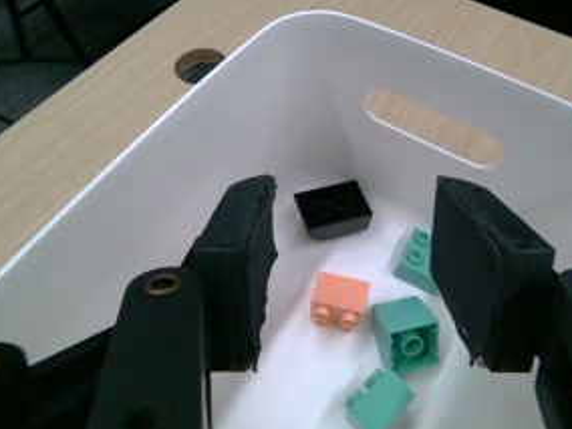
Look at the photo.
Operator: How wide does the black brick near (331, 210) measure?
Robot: 4.6 cm
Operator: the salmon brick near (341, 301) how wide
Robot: 3.0 cm
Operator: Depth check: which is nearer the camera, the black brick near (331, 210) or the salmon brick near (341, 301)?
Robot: the salmon brick
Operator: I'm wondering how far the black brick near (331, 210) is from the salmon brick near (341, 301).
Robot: 6.8 cm
